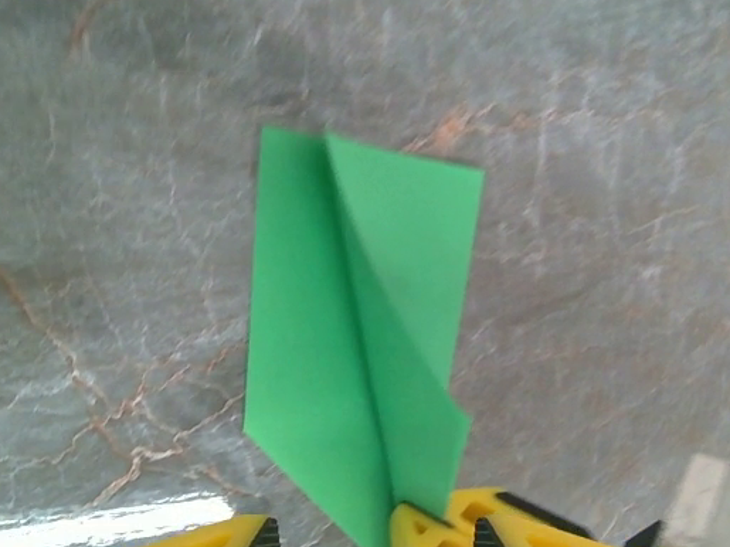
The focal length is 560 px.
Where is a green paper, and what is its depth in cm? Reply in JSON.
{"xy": [362, 255], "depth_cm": 18.5}
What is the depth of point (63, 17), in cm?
12.2
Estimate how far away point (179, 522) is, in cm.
16.8
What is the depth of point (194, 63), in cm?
14.3
